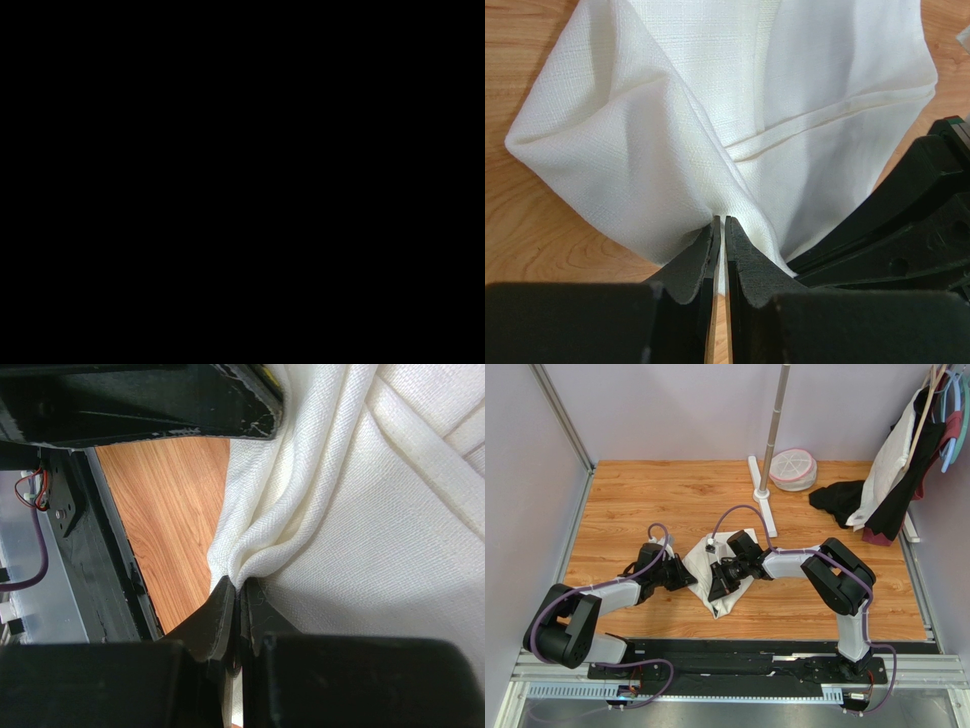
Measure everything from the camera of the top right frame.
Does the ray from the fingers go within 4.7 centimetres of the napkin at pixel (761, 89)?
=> Yes
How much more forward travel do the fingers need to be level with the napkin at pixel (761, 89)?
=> ~6.6 centimetres
